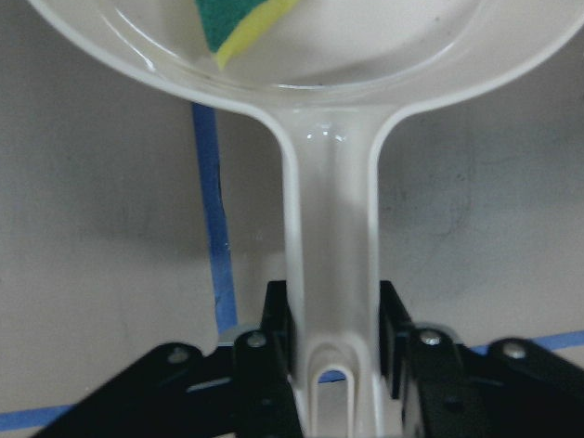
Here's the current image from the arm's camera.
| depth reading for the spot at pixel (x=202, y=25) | 16.6 cm. |
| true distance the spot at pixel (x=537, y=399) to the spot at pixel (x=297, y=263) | 7.3 cm. |
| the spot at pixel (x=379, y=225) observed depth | 22.0 cm. |
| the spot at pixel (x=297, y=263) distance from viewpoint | 13.8 cm. |
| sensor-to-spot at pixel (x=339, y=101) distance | 15.9 cm. |
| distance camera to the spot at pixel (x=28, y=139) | 19.3 cm. |
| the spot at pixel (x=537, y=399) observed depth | 9.5 cm. |
